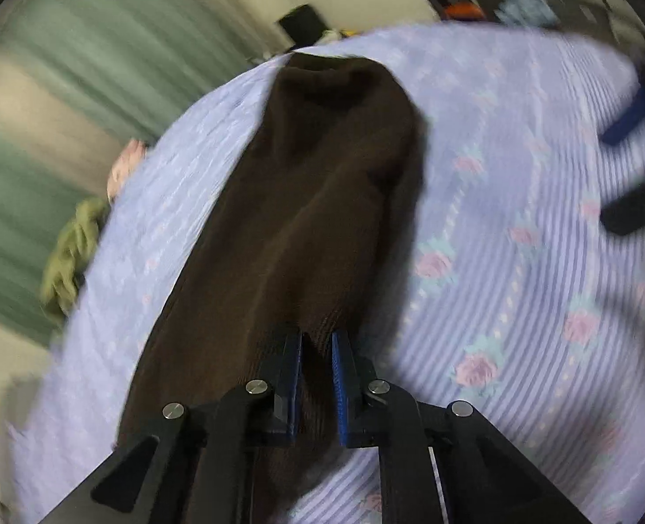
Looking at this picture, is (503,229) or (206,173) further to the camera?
(206,173)

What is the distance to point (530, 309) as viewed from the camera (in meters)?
0.126

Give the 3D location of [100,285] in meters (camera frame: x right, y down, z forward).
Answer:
(-0.577, 0.059, 0.534)

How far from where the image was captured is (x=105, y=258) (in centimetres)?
61.4

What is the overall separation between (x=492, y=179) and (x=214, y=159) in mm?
440

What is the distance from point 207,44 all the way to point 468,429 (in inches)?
94.38

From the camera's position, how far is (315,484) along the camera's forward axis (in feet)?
0.432

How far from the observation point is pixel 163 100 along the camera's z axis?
1.427 m

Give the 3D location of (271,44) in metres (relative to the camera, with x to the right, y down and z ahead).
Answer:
(-0.426, -1.904, 1.793)

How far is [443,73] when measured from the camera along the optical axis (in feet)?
0.873

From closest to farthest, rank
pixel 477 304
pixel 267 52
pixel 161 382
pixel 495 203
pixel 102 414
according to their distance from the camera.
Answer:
pixel 477 304 < pixel 495 203 < pixel 161 382 < pixel 102 414 < pixel 267 52

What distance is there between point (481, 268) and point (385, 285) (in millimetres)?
67

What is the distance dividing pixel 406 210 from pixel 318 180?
0.256 feet

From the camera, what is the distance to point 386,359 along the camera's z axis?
0.521 feet

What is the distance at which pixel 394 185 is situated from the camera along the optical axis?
20.2 centimetres

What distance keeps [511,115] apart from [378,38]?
0.407m

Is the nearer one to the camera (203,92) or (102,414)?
(102,414)

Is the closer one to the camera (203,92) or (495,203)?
(495,203)

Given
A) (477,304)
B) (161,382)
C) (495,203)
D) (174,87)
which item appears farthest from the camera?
(174,87)

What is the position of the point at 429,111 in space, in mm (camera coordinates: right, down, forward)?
(115, -159, 242)

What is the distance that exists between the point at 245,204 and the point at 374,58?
1.200ft

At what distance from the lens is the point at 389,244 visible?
0.625 ft

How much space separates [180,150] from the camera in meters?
0.637
